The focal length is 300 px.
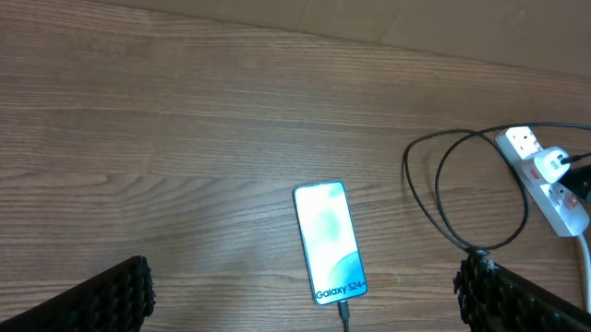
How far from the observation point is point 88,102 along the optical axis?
0.388m

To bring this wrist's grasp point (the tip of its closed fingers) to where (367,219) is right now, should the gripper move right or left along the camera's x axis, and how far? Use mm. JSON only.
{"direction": "right", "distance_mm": 104}

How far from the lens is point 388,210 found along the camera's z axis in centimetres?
45.0

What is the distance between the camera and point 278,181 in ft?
1.381

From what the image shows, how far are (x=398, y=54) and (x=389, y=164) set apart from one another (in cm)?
21.2

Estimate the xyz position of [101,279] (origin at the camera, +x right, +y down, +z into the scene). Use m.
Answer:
(-0.048, 0.028, 0.073)

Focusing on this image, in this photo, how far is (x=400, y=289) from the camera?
1.385 feet

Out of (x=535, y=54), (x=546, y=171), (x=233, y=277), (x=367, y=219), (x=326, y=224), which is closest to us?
(x=233, y=277)

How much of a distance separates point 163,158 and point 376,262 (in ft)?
1.061

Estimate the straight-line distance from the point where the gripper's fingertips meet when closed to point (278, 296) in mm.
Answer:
315

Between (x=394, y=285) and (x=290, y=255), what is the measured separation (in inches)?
6.17

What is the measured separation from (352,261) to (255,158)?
0.194 meters

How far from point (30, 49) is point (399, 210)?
0.554 meters

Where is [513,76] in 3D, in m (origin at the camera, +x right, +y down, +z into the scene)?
(0.436, -0.182, 0.596)

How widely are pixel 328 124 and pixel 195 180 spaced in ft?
0.696

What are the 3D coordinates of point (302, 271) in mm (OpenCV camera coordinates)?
(8, 139, 396)

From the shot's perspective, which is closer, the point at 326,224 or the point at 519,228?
the point at 326,224

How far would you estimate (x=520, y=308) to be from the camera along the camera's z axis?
0.069 m

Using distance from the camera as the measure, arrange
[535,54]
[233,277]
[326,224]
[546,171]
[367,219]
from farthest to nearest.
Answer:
[535,54]
[546,171]
[367,219]
[326,224]
[233,277]

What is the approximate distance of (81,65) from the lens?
39.9 centimetres

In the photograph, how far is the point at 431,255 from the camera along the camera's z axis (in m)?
0.448

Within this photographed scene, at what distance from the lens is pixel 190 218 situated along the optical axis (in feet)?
1.248

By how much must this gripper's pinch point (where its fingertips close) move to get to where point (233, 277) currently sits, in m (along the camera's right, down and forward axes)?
(-0.078, 0.105, 0.279)

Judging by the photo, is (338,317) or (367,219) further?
(367,219)

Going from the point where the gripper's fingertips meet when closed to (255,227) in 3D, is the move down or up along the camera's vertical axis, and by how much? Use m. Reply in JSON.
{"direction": "down", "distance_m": 0.047}

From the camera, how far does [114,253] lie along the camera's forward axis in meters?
0.350

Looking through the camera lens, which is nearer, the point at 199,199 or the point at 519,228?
the point at 199,199
